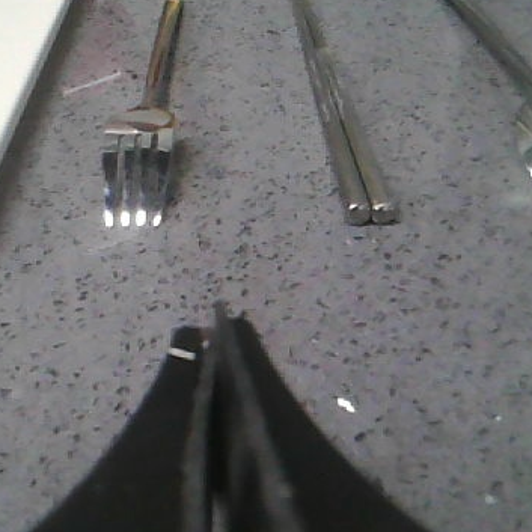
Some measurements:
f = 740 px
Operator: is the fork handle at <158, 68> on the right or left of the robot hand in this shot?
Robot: left
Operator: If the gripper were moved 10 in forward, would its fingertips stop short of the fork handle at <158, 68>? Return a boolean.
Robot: False
